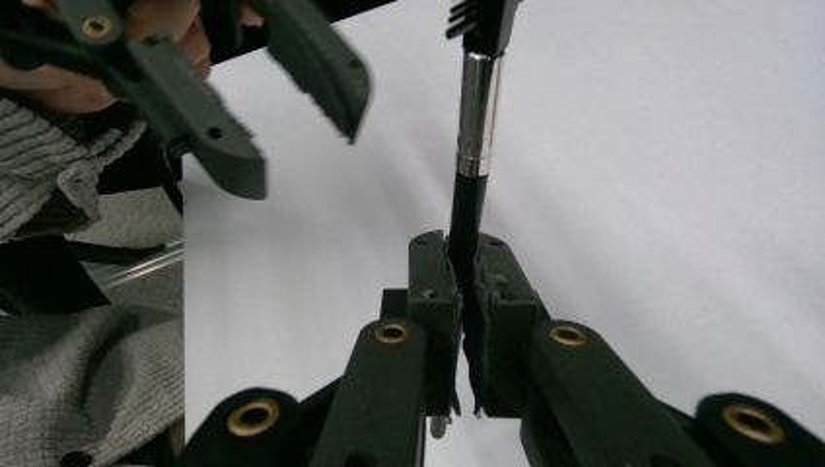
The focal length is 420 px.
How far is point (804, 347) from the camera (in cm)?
17.2
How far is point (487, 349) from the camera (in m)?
0.077
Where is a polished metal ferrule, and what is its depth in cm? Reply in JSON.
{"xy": [483, 67], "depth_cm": 6.9}
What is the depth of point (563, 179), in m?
0.253
